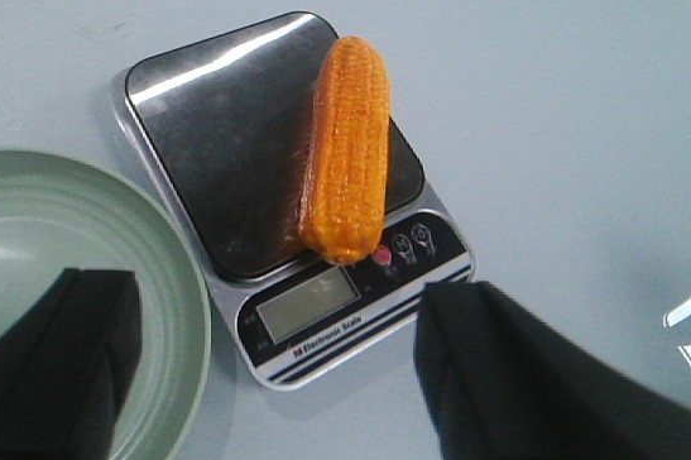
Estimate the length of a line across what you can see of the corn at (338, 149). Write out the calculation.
Physical size ≈ 3.9 cm
Edges: (310, 146), (386, 155)
Size in the image = √((386 - 310)² + (155 - 146)²) = 77 px
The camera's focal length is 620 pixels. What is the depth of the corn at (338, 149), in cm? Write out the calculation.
Depth = focal length · physical size / size in the image = 620 · 3.9 / 77 = 31.4 cm
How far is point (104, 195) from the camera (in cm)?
33.3
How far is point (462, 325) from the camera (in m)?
0.097
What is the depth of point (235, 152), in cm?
33.9
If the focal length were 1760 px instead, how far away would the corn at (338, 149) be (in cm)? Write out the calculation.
Depth = focal length · physical size / size in the image = 1760 · 3.9 / 77 = 89.1 cm
